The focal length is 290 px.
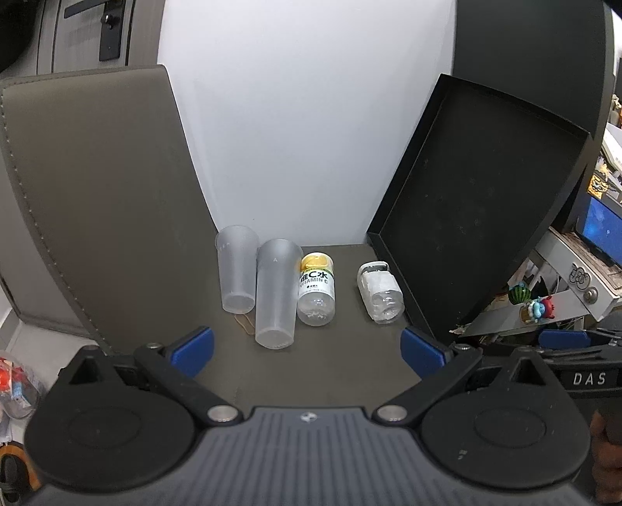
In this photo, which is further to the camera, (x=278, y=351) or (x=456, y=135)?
(x=456, y=135)

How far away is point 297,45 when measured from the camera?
0.414 metres

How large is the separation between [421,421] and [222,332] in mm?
404

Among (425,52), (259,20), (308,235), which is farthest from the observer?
(308,235)

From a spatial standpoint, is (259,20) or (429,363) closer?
(429,363)

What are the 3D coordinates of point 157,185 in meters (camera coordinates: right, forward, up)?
(-0.192, 0.325, 0.098)

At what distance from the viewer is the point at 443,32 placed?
1.325 ft

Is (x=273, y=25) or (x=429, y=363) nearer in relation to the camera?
(x=429, y=363)

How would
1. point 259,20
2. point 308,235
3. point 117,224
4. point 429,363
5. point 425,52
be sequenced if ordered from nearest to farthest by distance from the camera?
point 429,363
point 117,224
point 259,20
point 425,52
point 308,235

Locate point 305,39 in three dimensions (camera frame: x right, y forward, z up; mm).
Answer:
(-6, 407, 397)

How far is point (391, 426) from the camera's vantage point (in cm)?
5.8

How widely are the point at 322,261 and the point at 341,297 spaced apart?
2.93 inches

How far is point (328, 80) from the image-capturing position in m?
0.462

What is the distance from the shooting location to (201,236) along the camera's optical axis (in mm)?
463

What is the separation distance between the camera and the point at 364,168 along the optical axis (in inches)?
22.94

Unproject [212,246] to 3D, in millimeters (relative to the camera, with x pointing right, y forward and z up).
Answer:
(-176, 514, 31)

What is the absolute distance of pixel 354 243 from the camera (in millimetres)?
697

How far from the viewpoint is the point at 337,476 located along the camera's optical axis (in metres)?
0.043

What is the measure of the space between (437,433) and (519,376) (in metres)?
0.053

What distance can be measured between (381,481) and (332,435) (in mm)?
16

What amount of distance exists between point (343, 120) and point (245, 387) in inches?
19.31

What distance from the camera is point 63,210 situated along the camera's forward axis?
14.9cm

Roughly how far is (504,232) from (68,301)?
49.9 cm
